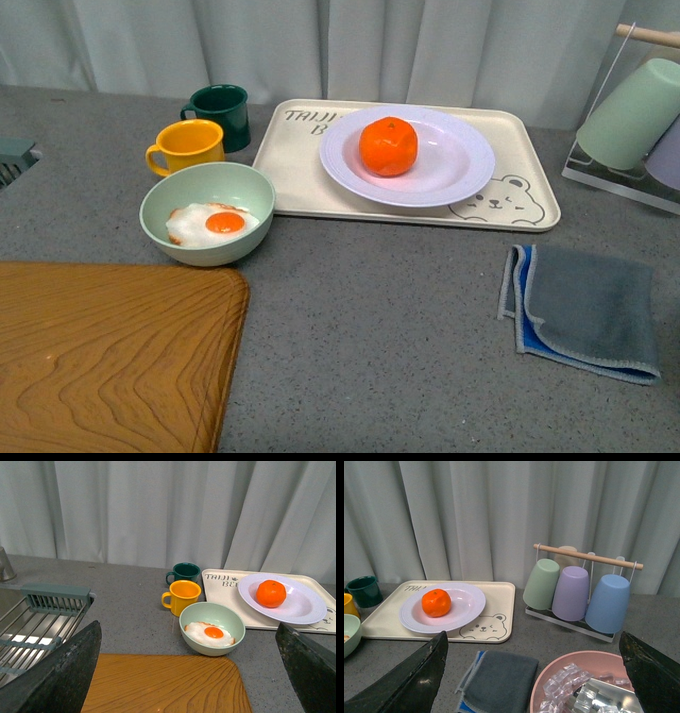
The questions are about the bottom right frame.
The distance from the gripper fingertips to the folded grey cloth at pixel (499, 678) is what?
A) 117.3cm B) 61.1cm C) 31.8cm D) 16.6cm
C)
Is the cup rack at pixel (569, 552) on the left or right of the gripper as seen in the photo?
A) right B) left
A)
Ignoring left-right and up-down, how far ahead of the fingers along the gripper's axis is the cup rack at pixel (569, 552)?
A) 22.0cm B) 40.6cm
B)
